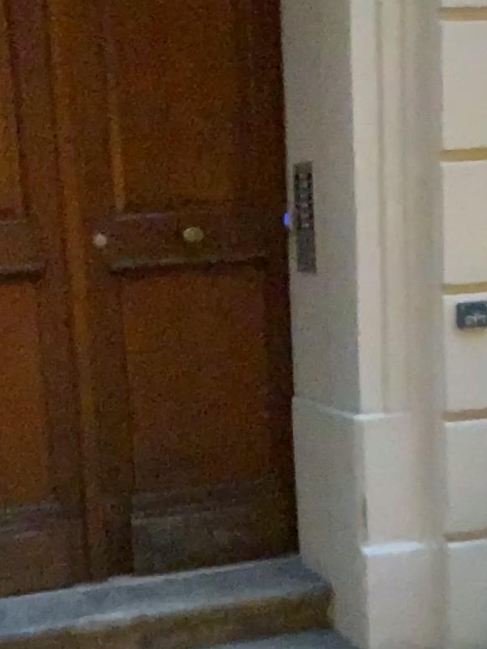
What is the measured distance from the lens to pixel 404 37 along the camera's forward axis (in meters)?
3.77

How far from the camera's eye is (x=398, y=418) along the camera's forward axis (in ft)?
12.8

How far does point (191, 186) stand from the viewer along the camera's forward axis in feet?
14.0

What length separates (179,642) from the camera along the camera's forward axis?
13.2 ft

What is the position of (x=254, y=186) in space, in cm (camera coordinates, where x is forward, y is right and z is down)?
(433, 3, -43)

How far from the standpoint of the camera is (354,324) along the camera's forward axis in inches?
155

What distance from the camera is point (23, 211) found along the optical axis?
4.08 metres

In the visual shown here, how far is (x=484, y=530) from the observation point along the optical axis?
4020mm

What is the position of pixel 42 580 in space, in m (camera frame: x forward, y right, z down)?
(4.16, -0.64, 0.81)

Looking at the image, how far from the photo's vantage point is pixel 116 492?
4.24 m

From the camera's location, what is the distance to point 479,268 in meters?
3.93
